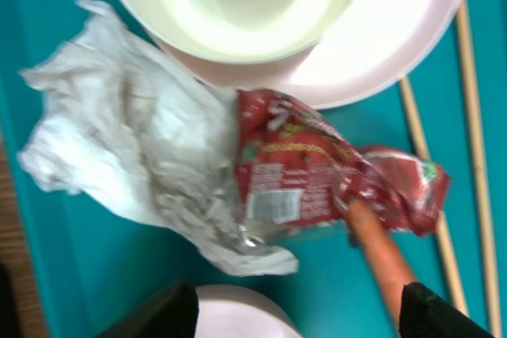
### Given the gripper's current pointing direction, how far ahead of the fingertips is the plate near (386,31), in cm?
About 14.8 cm, forward only.

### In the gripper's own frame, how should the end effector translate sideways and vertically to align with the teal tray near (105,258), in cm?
Shift 11.2 cm left and 6.5 cm down.

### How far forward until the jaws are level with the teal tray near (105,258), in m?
0.092 m forward.

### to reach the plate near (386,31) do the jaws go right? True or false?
true

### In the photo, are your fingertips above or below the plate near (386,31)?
In the photo, the fingertips are below the plate near (386,31).

